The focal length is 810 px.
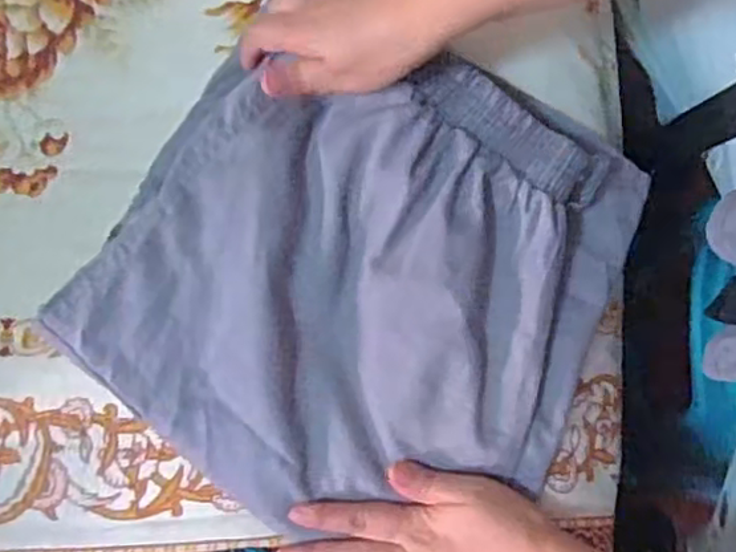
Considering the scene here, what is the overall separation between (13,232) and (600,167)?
0.386m

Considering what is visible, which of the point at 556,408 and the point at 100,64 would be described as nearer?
the point at 556,408

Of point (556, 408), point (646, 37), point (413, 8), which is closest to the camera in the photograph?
point (413, 8)

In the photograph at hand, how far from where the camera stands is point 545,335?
1.541 ft

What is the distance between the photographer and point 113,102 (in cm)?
57.8

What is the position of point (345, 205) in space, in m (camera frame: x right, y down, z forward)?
(-0.011, -0.042, 0.484)

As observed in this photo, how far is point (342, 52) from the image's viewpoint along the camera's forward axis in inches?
17.84

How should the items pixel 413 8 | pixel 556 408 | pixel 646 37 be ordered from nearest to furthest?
pixel 413 8
pixel 556 408
pixel 646 37

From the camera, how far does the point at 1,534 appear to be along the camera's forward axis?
0.522m

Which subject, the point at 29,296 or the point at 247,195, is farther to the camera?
the point at 29,296

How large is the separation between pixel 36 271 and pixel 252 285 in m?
0.169

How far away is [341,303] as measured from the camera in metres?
0.478

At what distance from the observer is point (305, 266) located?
1.579ft

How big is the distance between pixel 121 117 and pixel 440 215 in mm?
242

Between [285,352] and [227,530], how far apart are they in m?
0.112

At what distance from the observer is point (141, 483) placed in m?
0.510

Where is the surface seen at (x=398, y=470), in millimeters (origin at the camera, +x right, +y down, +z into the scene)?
(19, 113, 474)

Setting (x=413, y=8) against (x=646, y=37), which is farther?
(x=646, y=37)

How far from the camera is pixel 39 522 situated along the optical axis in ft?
1.699

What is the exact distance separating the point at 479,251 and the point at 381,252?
5.7cm

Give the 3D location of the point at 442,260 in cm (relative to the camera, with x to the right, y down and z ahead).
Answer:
(4.5, -0.9, 46.9)

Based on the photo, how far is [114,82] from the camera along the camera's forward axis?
22.78 inches

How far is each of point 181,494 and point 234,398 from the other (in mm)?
71
